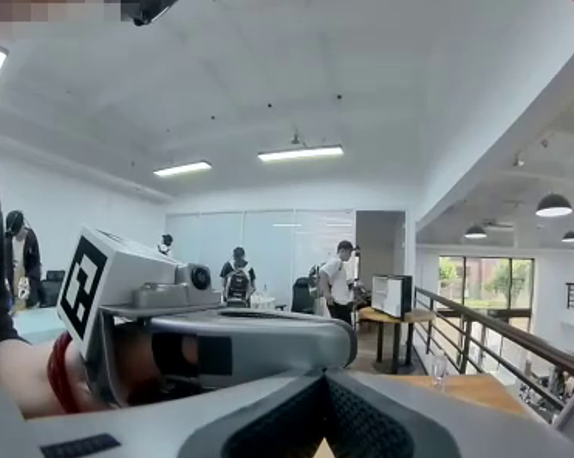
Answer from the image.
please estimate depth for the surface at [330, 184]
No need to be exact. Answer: About 416 cm from the camera.
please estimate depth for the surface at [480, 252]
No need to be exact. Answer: About 426 cm from the camera.
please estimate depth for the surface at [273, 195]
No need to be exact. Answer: About 450 cm from the camera.
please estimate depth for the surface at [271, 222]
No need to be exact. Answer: About 443 cm from the camera.
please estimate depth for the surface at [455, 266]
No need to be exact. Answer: About 436 cm from the camera.
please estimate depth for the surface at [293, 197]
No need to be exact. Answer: About 436 cm from the camera.
